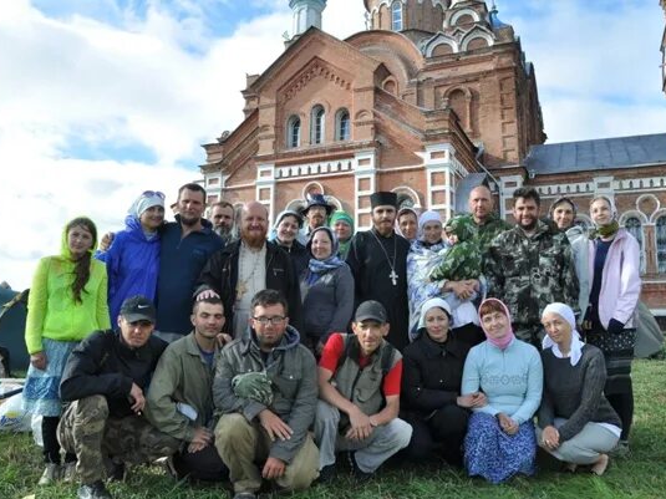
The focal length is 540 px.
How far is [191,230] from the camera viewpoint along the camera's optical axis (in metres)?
4.51

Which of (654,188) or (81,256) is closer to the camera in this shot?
(81,256)

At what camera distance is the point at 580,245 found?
15.1 feet

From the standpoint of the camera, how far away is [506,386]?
12.8ft

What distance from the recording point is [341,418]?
3724mm

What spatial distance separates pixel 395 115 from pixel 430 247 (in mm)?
13594

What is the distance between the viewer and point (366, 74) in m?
18.1

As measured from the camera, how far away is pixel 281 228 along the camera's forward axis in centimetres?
470

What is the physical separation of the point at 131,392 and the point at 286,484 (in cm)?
114

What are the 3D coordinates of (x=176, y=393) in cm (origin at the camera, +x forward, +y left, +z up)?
(366, 106, -98)

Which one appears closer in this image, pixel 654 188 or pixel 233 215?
pixel 233 215

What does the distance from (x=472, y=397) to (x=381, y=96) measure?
50.2 ft

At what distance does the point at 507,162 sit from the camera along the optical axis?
20477mm

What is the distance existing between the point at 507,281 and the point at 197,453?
271 centimetres

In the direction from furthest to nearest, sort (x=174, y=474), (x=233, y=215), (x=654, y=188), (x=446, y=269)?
(x=654, y=188)
(x=233, y=215)
(x=446, y=269)
(x=174, y=474)

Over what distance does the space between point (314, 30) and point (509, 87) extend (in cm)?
791

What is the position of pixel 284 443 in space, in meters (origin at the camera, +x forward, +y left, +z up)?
(3.36, 0.30, -1.21)

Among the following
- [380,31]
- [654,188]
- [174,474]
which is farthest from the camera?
[380,31]

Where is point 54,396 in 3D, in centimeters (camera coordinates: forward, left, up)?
(383, 197, -104)

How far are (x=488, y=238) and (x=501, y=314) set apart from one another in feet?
2.81

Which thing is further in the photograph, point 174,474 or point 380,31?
point 380,31

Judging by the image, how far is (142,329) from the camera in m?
3.59

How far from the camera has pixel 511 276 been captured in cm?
441
